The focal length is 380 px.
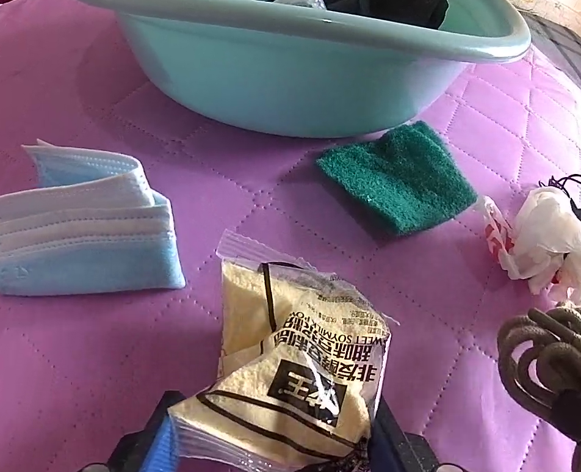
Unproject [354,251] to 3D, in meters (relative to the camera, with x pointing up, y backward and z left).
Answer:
(-0.007, -0.177, -0.030)

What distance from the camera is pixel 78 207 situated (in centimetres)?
11.2

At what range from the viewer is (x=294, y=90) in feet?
0.518

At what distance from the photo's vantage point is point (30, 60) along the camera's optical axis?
0.229 metres

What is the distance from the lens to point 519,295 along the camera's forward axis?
0.579 ft

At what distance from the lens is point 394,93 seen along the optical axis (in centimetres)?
16.6

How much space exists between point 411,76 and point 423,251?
0.086 meters

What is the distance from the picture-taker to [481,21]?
0.197 meters

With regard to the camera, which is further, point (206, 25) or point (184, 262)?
point (184, 262)

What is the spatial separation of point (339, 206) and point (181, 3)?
0.397ft

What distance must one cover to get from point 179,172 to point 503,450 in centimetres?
21.1

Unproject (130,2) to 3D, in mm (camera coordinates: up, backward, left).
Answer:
(87, -107, 54)

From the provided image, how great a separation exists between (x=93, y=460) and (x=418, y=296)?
0.524 feet

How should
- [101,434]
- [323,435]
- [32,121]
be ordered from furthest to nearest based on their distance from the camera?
[32,121] → [101,434] → [323,435]

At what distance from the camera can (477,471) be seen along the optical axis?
0.128 m

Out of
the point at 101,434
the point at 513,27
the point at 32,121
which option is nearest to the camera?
the point at 101,434

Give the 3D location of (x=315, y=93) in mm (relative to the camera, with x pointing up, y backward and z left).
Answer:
(64, -160, -12)

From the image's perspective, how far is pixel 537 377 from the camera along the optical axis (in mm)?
119

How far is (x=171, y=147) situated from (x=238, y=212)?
0.057 m

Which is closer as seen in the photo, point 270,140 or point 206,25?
point 206,25

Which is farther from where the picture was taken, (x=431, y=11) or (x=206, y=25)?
(x=431, y=11)

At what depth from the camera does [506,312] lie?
17.0 cm

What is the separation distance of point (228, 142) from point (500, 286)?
0.544 ft
